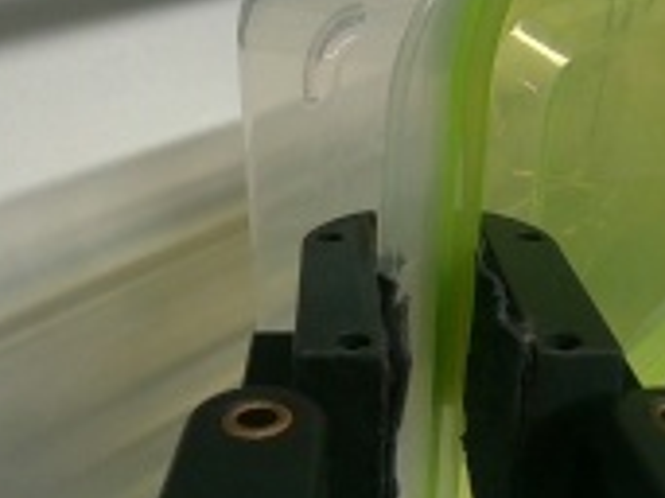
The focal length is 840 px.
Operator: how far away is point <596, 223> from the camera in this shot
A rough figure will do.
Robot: 7 in
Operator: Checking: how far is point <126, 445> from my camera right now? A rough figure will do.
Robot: 8 in
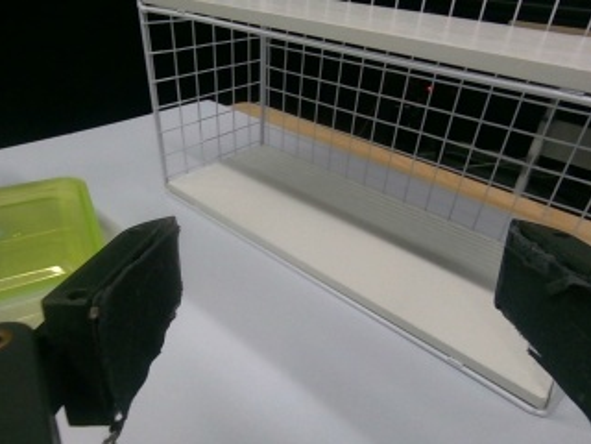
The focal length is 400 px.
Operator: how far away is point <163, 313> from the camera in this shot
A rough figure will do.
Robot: 4 in
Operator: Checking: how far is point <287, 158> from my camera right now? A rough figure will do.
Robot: 20 in
